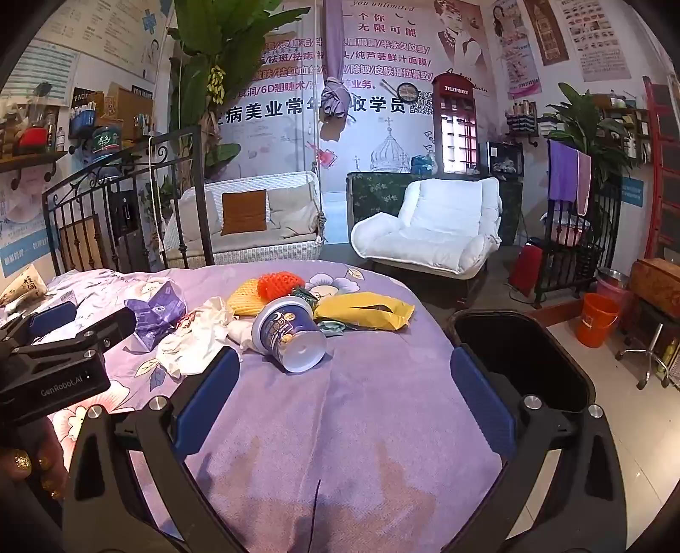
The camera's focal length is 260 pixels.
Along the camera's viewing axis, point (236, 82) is 1.82 m out.
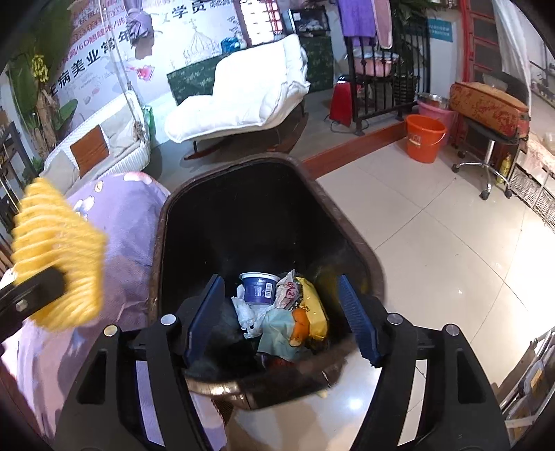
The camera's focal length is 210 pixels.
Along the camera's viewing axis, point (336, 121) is 1.46 m out.
